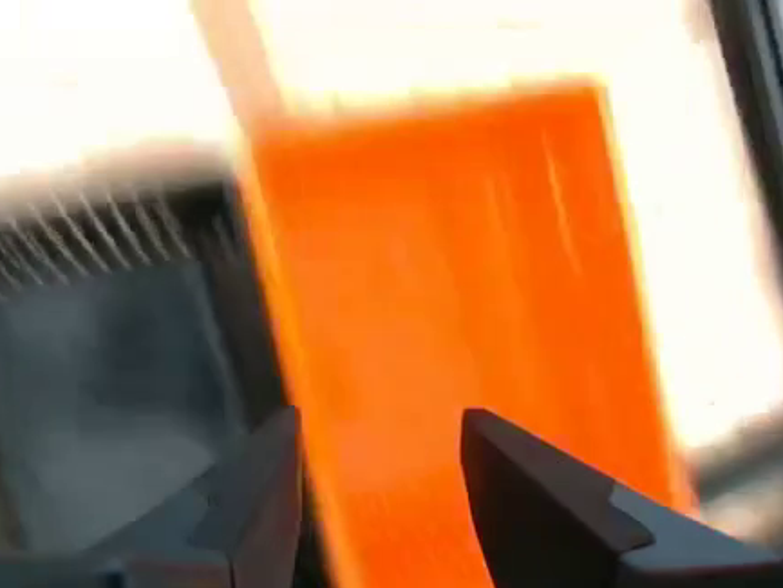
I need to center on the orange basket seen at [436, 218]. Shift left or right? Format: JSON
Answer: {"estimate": "right"}
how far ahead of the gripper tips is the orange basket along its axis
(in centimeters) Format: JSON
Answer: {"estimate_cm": 14.3}
